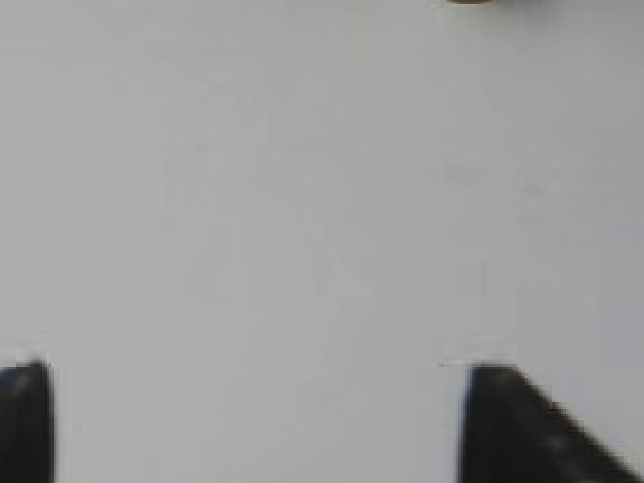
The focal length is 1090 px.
Looking at this photo, what's the depth of the spot at (484, 419)? A rough figure will do. Say it as you would aloud.
=> Four inches
the depth at the spot at (551, 361)? A rough figure will do. Say it as you would aloud.
=> Sixteen inches
Can you tell if the spot at (381, 311) is more than 8 inches away from the camera? (Y/N)
=> Y
